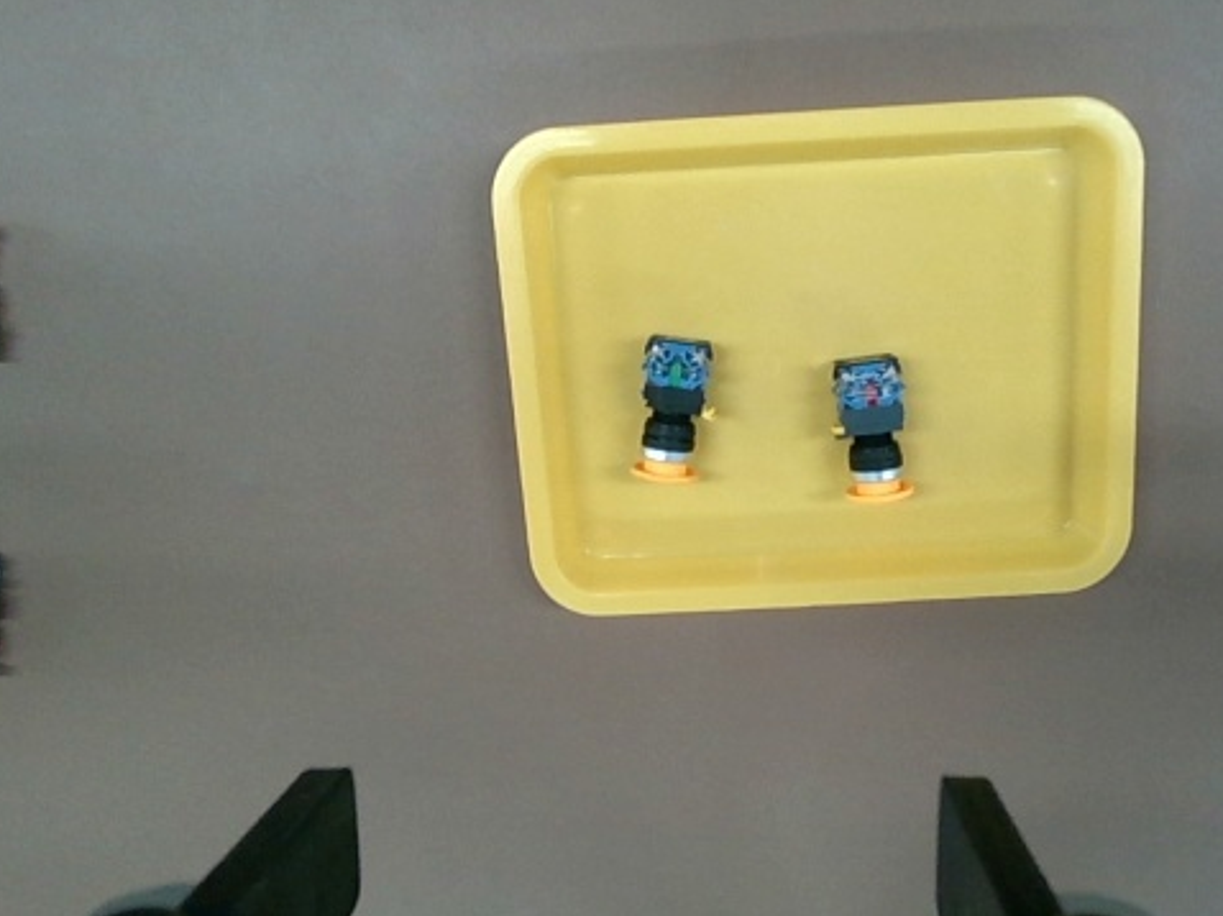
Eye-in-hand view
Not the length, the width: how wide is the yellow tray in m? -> 0.335 m.
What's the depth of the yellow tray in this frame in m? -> 0.537 m.
